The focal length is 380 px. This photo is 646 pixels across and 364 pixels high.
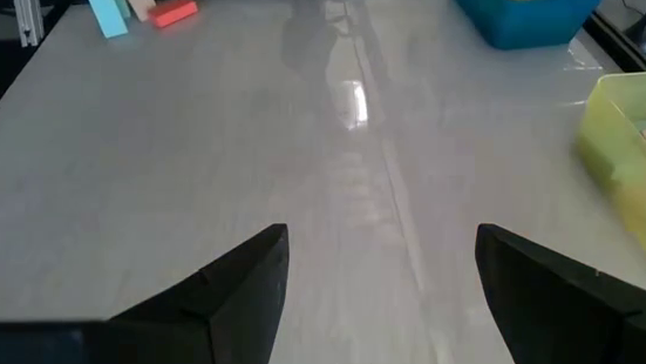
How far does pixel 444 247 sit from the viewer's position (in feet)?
0.981

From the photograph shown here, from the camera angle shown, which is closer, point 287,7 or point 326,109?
point 326,109

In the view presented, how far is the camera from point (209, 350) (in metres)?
0.060

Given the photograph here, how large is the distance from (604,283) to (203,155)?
35.5 cm

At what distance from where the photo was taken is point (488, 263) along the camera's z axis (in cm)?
9.6

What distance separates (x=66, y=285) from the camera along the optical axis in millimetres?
298

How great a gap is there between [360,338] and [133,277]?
17.8cm

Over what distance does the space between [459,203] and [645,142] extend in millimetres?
143

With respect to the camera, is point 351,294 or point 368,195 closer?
point 351,294

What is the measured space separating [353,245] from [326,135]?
0.128 metres

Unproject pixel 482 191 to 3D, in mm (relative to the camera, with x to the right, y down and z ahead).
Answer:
(141, 9, 331)

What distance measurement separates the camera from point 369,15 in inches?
20.88

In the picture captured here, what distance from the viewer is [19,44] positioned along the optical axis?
0.519m

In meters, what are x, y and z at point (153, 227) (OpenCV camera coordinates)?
(-0.142, 0.038, 0.327)

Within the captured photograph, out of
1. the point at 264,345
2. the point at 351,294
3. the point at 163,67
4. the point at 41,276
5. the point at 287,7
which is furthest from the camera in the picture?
the point at 287,7

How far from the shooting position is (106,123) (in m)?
0.413

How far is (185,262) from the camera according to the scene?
0.304 meters

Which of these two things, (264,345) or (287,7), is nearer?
(264,345)

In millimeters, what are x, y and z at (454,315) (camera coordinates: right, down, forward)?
(93, 94, 266)

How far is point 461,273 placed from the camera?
0.285 m

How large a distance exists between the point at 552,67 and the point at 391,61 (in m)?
0.192

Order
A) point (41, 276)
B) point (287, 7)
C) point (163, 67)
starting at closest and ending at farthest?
1. point (41, 276)
2. point (163, 67)
3. point (287, 7)

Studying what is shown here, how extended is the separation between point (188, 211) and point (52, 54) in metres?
0.344
